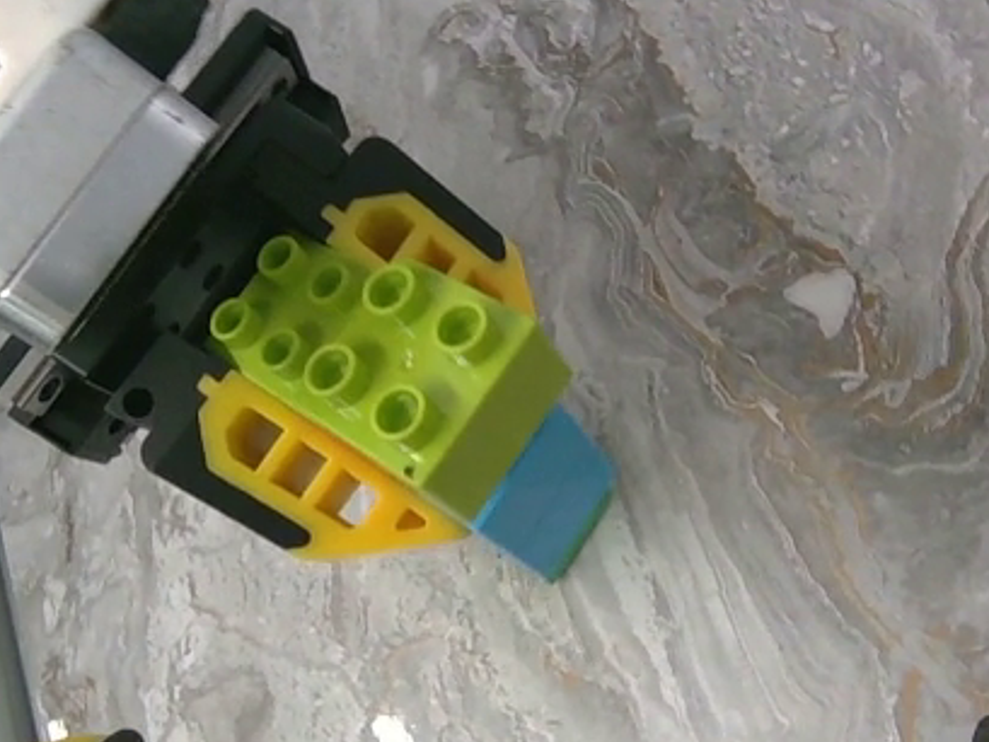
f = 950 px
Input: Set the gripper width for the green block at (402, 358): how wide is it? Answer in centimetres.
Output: 3.5
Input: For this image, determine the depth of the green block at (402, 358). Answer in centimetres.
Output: 16.1
